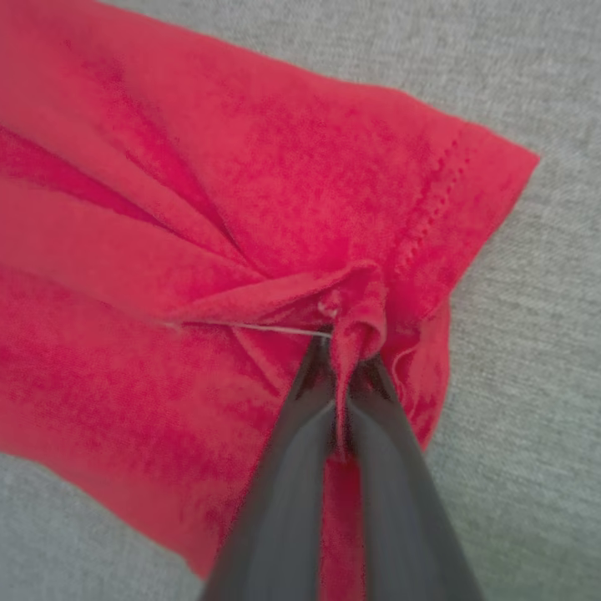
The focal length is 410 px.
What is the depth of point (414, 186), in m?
0.094
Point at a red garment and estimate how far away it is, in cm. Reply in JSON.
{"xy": [98, 186], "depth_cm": 11.9}
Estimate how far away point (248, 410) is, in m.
0.107
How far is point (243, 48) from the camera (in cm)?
10.7
